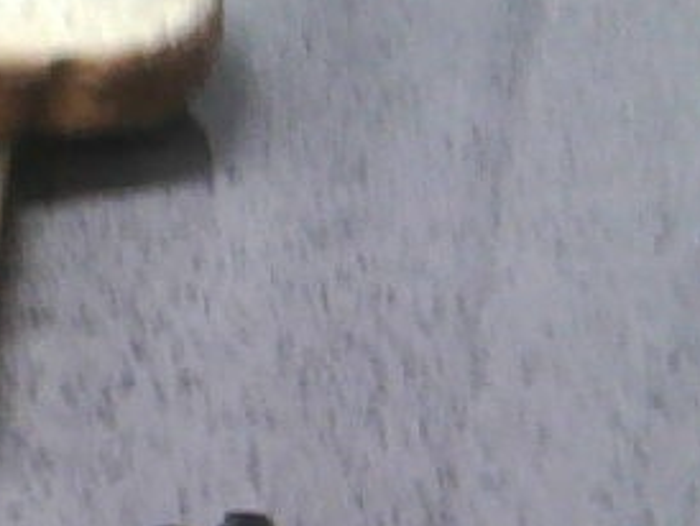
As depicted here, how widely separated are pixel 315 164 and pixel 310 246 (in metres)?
0.034

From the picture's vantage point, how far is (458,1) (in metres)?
0.372

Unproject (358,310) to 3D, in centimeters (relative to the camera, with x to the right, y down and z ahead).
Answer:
(0.2, 0.9, 24.0)

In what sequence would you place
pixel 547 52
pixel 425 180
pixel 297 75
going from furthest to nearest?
1. pixel 547 52
2. pixel 297 75
3. pixel 425 180

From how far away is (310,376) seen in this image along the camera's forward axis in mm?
222

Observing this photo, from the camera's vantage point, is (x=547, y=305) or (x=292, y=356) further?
(x=547, y=305)

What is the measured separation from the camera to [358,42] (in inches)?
13.48

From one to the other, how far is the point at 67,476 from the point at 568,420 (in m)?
0.085

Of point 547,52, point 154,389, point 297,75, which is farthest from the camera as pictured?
point 547,52

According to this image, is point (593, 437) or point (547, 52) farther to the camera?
point (547, 52)

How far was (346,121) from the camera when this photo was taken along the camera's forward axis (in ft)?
0.997

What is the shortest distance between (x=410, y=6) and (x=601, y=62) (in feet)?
0.187

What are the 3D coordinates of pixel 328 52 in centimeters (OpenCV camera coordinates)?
(-0.6, -5.6, 33.6)

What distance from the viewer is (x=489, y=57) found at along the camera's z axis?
0.341 meters

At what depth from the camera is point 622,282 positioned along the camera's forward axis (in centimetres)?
25.7

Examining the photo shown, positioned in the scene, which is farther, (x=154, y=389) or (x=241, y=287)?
(x=241, y=287)

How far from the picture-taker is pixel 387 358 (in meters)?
0.229

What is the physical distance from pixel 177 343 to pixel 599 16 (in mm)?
195

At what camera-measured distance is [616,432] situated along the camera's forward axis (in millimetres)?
218

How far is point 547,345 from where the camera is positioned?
0.777 ft

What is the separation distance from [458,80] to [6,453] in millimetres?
172

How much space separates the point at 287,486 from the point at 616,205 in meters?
0.117

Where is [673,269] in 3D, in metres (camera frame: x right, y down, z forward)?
(0.064, 0.001, 0.262)
